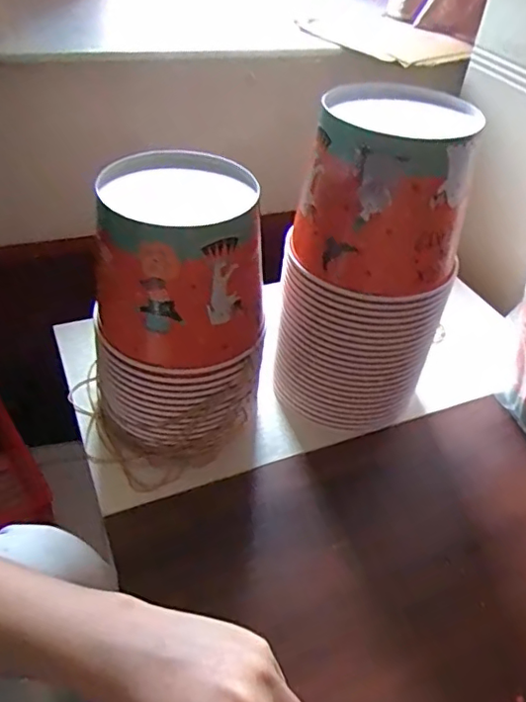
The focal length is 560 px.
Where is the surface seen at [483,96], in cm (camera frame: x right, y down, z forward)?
(37.2, -42.9, 94.5)

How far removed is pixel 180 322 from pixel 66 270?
554 millimetres

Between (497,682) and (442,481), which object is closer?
(497,682)

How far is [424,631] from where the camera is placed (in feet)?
1.49

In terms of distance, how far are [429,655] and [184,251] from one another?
1.200 feet

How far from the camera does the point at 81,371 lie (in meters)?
0.64

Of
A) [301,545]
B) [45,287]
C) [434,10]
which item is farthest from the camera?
[434,10]

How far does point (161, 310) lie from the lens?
0.45 m

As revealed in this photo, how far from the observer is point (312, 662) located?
1.404ft

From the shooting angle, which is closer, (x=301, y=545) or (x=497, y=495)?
(x=301, y=545)

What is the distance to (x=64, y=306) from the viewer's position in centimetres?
98.2

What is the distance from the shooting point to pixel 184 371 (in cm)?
48.8

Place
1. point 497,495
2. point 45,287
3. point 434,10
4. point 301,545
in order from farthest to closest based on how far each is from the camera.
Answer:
point 434,10 > point 45,287 > point 497,495 > point 301,545

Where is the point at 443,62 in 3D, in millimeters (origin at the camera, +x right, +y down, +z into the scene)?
(289, -461, 897)

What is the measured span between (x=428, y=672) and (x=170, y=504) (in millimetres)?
255

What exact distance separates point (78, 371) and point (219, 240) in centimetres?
29.4

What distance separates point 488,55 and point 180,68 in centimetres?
49.0

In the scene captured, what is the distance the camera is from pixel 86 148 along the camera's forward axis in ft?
2.89

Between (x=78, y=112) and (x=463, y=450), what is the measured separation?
2.264ft

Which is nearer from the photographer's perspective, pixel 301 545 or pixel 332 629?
pixel 332 629

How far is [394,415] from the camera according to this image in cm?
61.2

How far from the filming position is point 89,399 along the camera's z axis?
1.991 feet

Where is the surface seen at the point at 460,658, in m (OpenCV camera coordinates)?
(0.154, 0.240, 0.437)
